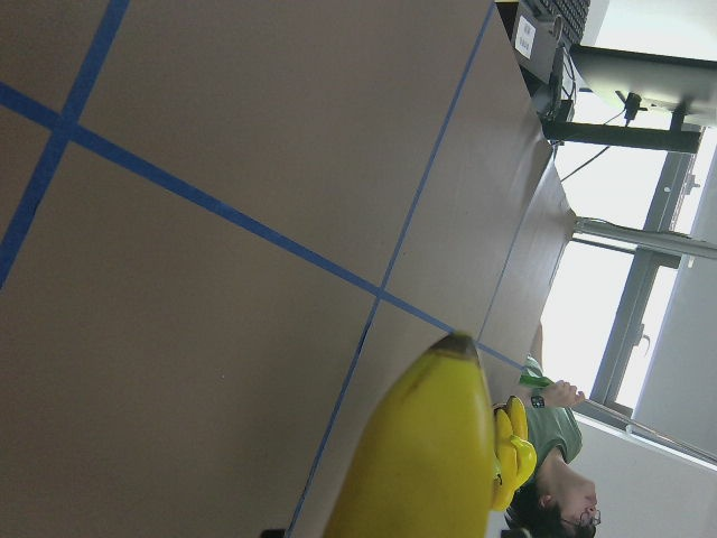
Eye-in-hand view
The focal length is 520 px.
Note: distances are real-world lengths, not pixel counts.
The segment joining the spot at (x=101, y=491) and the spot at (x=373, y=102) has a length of 40.1 cm.
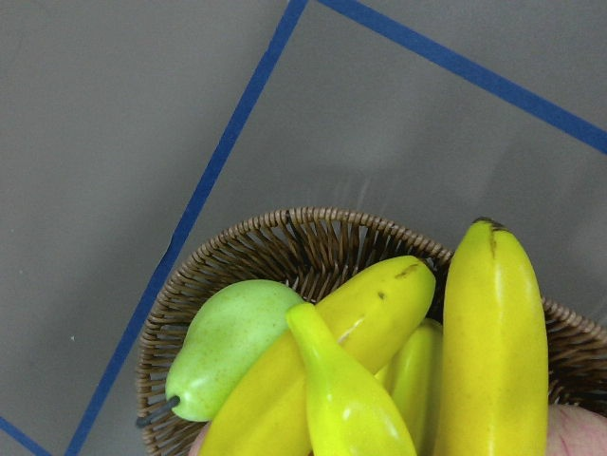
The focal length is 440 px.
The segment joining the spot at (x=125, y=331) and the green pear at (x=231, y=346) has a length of 14.2 cm.
